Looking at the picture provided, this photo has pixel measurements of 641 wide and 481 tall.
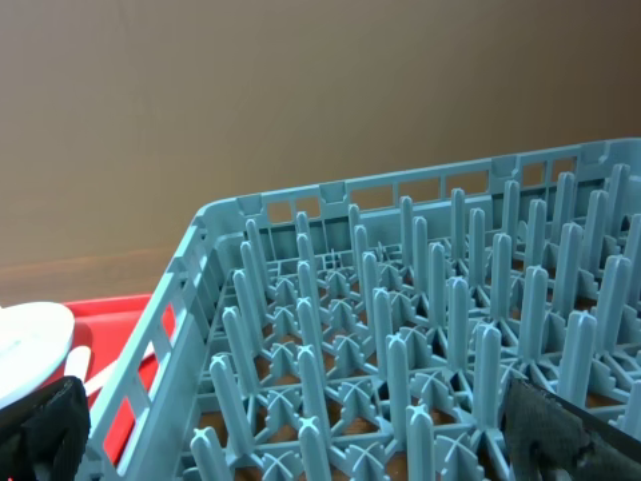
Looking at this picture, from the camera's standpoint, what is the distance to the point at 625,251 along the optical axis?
1.288 feet

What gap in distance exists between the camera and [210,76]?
54.5 cm

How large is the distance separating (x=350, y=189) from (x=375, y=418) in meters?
0.261

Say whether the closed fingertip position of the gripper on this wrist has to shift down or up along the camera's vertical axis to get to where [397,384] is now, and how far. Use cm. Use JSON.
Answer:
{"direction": "down", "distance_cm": 5.6}

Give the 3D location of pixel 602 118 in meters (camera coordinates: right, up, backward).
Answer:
(0.368, 0.160, -0.583)

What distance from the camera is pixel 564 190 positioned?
46.2 cm

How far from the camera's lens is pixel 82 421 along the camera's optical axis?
8.9cm

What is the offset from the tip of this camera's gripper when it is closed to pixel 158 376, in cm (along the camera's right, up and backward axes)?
(-10.4, -5.7, -19.2)

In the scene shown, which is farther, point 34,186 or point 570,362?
point 34,186

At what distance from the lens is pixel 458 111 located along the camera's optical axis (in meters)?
0.575

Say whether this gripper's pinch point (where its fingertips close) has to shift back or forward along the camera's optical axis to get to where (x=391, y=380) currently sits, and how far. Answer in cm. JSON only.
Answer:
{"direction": "forward", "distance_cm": 18.4}

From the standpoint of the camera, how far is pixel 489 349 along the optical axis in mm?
254

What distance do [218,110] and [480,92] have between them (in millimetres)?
339

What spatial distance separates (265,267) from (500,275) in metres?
0.228

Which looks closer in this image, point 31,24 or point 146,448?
point 146,448

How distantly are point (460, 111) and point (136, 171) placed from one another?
0.447 meters

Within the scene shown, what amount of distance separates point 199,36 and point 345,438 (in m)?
0.481

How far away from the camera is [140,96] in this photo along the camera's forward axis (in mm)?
553

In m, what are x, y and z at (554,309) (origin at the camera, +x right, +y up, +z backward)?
(0.198, -0.058, -0.378)

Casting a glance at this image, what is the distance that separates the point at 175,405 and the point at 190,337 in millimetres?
65

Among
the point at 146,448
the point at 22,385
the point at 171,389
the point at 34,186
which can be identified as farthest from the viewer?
the point at 34,186

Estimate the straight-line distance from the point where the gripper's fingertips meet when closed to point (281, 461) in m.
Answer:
0.198

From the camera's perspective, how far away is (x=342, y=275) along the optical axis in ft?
1.438

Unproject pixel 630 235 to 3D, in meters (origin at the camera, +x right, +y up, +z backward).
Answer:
(0.266, 0.004, -0.386)

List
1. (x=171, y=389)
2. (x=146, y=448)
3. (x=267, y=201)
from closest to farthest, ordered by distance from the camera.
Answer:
(x=146, y=448) < (x=171, y=389) < (x=267, y=201)

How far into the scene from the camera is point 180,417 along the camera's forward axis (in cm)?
30.1

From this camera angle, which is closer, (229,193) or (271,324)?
(271,324)
